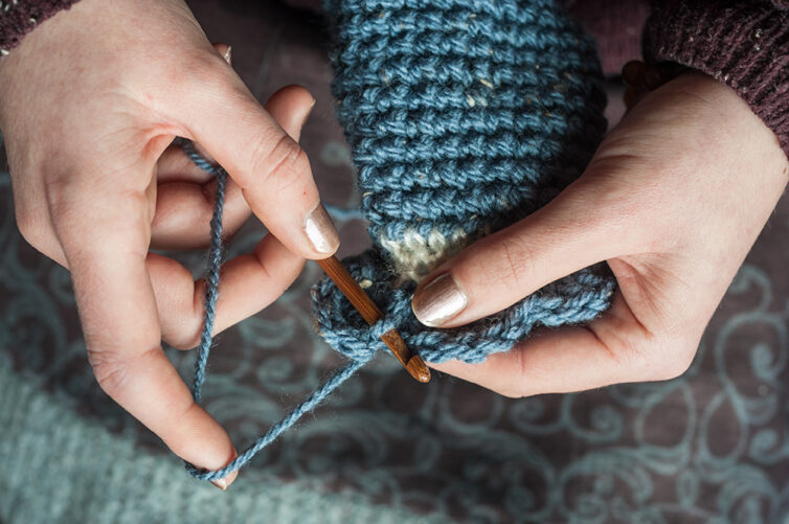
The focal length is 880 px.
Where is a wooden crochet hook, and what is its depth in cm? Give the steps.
Position in the image: (375, 317)
Edges: (324, 258), (427, 381)
Apparent size = √((427 - 324)² + (381 - 258)²) = 160 px
Actual size ≈ 4.0 cm
Distance from the camera = focal length × actual size / apparent size = 880 × 4.0 / 160 = 22.0 cm
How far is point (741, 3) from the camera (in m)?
0.222
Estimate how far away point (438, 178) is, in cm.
22.1
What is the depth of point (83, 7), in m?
0.207
